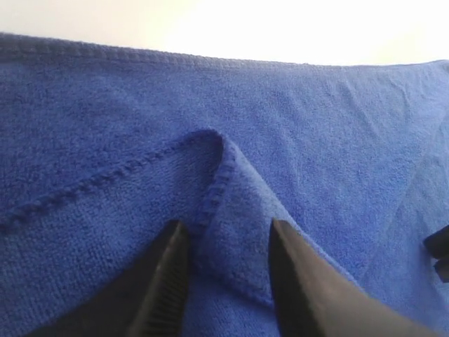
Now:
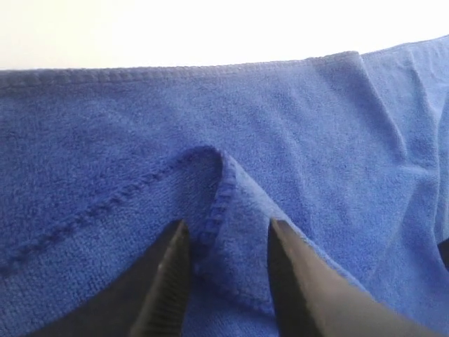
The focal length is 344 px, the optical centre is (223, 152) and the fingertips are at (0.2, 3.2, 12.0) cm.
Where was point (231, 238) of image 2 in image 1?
[228, 220]
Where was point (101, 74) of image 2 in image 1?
[110, 51]
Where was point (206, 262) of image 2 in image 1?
[203, 242]
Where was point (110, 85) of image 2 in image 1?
[118, 63]
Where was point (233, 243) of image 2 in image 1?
[229, 226]
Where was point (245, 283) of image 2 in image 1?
[240, 268]
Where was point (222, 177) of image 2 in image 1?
[222, 160]
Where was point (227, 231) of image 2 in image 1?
[224, 212]
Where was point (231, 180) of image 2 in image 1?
[231, 162]
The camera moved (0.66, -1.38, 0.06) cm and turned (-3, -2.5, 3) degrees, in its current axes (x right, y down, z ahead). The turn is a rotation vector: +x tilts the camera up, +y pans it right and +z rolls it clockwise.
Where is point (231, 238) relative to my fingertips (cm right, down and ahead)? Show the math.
Same point in image 1: (228, 220)
Lens distortion: small
Without the rotation = (228, 220) rotated by (3, 2.5, -3) degrees = (246, 201)
Shift in y = 201 − 238 = -37 px
Pixels from centre = 201 − 152 = 49 px
Depth = (focal length × move down − pixels from centre × move ahead) ÷ shift = (344 × (-1.38) − 49 × 0.06) ÷ (-37) = (-474.72 − 2.94) ÷ (-37) = -477.66 ÷ (-37) = 12.9 cm
Right of the camera = (x − centre x) × depth ÷ focal length = (231 − 223) × 12.9 ÷ 344 = 0.3 cm
Down from the camera = (y − centre y) × depth ÷ focal length = (238 − 152) × 12.9 ÷ 344 = 3.2 cm
Offset = (right, down, depth) − fingertips = (0.3, 3.2, 12.9) − (0.2, 3.2, 12.0) = (0.1, 0.0, 0.9) cm
Between the fingers? maybe
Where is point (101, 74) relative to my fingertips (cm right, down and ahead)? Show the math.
Same point in image 1: (110, 51)
Lens distortion: small
Without the rotation = (110, 51) rotated by (3, 2.5, -3) degrees = (119, 38)
Shift in y = 38 − 74 = -36 px
Pixels from centre = 38 − 152 = -114 px
Depth = (focal length × move down − pixels from centre × move ahead) ÷ shift = (344 × (-1.38) − (-114) × 0.06) ÷ (-36) = (-474.72 − (-6.84)) ÷ (-36) = -467.88 ÷ (-36) = 13.0 cm
Right of the camera = (x − centre x) × depth ÷ focal length = (101 − 223) × 13.0 ÷ 344 = -4.6 cm
Down from the camera = (y − centre y) × depth ÷ focal length = (74 − 152) × 13.0 ÷ 344 = -2.9 cm
Offset = (right, down, depth) − fingertips = (-4.6, -2.9, 13.0) − (0.2, 3.2, 12.0) = (-4.8, -6.1, 1.0) cm
Between the fingers? no
